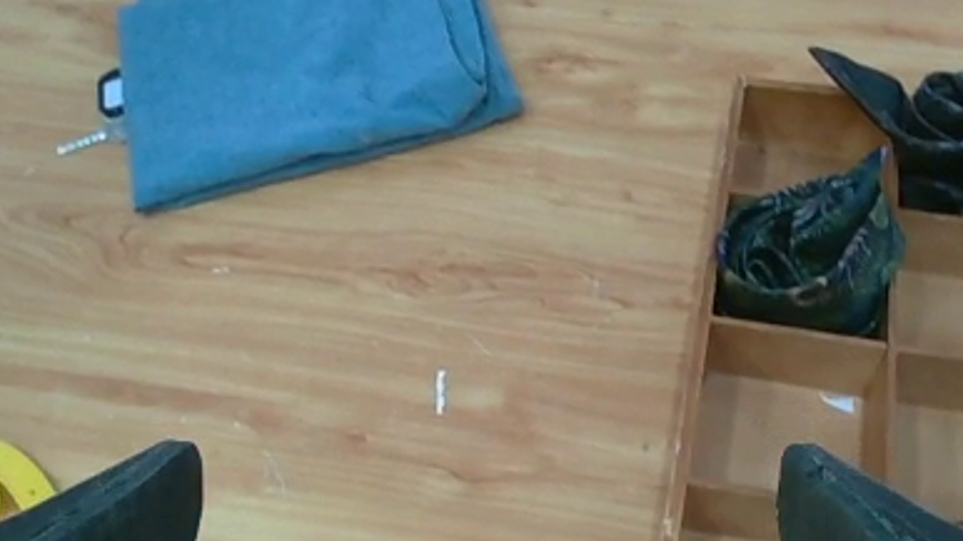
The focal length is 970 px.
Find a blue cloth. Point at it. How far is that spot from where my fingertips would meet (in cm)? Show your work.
Where the fingertips would meet: at (484, 468), depth ≈ 14.9 cm
Blue cloth: at (360, 53), depth ≈ 63.0 cm
Forward = object depth - fingertip depth = 63.0 - 14.9 = 48.1 cm
Right of the fingertips ≈ -10.1 cm
Down from the fingertips ≈ -20.6 cm
Total distance = √(forward² + right² + down²) = √(48.1² + (-10.1)² + (-20.6)²) = 53.3 cm
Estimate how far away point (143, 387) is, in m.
0.512
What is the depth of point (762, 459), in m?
0.459
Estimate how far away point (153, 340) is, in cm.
53.0
